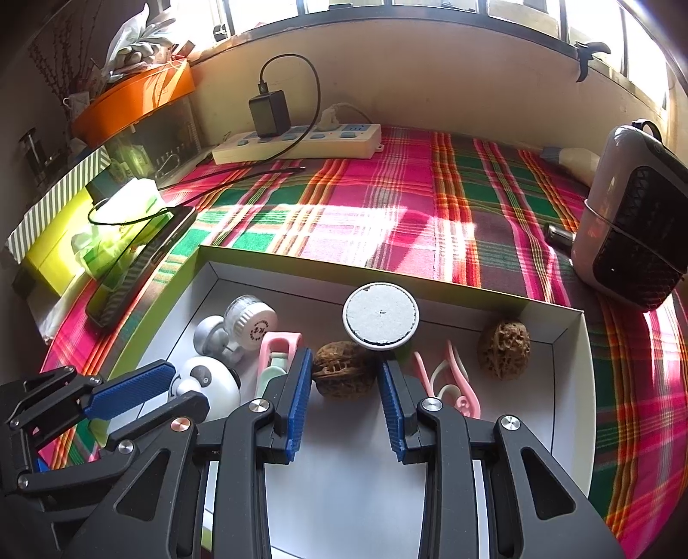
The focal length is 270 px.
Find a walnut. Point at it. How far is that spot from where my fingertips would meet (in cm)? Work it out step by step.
Where the fingertips would meet: at (344, 361), depth: about 12.9 cm
Walnut: at (342, 375), depth: about 10.8 cm
Ahead = object depth - fingertip depth = 10.8 - 12.9 = -2.1 cm
Right of the fingertips: about -0.1 cm
Down from the fingertips: about 0.0 cm
Distance = sqrt(ahead^2 + right^2 + down^2) = sqrt((-2.1)^2 + (-0.1)^2 + 0.0^2) = 2.1 cm
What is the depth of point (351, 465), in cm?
10.2
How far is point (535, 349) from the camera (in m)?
0.121
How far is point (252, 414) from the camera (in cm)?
7.3
